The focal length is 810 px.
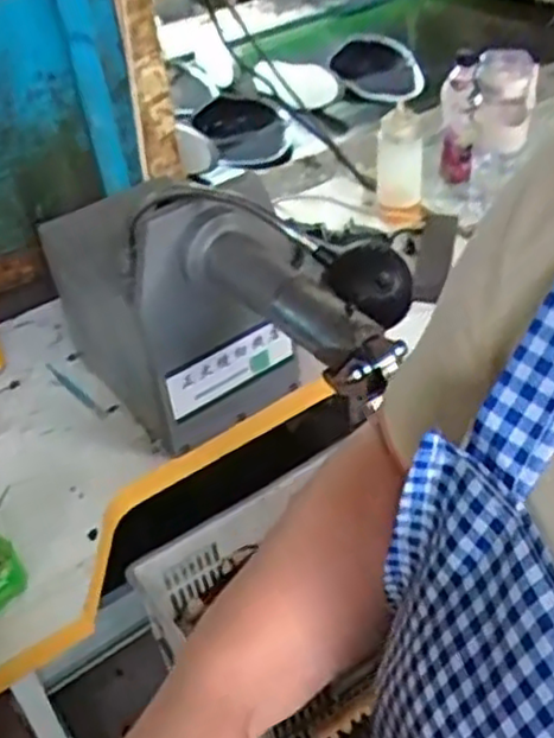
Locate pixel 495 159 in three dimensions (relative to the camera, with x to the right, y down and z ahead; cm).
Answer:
(35.1, -33.6, 133.6)

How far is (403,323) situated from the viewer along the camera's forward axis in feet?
2.578

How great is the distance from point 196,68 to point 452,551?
87.91 inches

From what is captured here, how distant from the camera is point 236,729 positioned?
315mm

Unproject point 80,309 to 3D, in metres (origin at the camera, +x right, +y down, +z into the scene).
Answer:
(-0.261, -0.079, 1.078)

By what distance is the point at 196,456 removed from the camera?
1003 millimetres

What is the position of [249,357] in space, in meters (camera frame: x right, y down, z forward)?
(-0.033, -0.013, 0.977)

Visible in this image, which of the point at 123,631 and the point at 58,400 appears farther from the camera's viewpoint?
the point at 123,631

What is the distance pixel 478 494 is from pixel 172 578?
1.369m

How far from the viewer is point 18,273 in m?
1.389

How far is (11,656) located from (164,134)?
0.954 metres

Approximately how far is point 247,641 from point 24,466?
27.29 inches

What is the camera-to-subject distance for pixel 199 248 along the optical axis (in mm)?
800

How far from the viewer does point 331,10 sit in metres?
2.710

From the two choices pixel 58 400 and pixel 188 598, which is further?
pixel 188 598

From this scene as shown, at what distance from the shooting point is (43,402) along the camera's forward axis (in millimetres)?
1106

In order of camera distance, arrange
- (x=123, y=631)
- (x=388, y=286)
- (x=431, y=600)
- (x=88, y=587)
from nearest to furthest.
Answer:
1. (x=431, y=600)
2. (x=388, y=286)
3. (x=88, y=587)
4. (x=123, y=631)

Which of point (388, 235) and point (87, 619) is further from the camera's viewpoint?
point (388, 235)

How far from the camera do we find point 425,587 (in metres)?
0.290

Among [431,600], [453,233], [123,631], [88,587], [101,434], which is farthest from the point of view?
[123,631]

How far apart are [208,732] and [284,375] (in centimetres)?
73.3

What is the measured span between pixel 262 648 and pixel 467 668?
11.5 centimetres

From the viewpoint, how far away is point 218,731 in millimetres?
312
